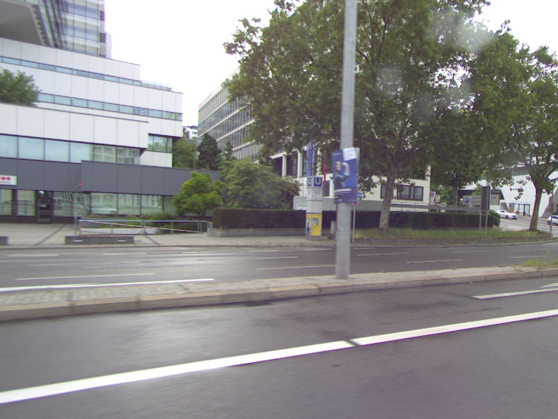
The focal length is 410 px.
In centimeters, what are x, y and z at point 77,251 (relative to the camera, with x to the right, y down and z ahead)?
(-763, 155, 1661)

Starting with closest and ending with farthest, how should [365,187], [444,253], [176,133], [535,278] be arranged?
[535,278]
[444,253]
[365,187]
[176,133]

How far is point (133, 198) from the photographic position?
120ft

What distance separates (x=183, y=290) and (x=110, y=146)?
35.6 metres

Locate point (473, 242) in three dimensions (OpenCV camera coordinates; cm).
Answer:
(1297, 213, 2567)

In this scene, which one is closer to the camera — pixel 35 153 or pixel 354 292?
pixel 354 292

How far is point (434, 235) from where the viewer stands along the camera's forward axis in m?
25.2

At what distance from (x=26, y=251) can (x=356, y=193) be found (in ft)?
43.8

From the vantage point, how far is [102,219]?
2787 centimetres

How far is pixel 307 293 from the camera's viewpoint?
7.94 meters

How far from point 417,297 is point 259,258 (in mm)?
8035

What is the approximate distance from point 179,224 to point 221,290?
2712cm

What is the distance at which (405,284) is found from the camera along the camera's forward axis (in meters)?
8.93

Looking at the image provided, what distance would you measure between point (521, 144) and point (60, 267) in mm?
36418

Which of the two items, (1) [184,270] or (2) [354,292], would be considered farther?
(1) [184,270]

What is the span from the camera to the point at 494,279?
33.0 feet

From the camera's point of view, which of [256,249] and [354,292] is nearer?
[354,292]

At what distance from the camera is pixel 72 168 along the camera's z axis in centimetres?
3811

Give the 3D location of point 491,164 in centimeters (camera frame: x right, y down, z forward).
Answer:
(1761, -358, 3197)

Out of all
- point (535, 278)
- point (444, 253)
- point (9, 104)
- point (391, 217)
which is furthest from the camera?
point (9, 104)

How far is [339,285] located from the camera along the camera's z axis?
8.26m

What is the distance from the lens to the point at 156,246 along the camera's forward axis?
19.6m

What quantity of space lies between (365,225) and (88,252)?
2074 cm
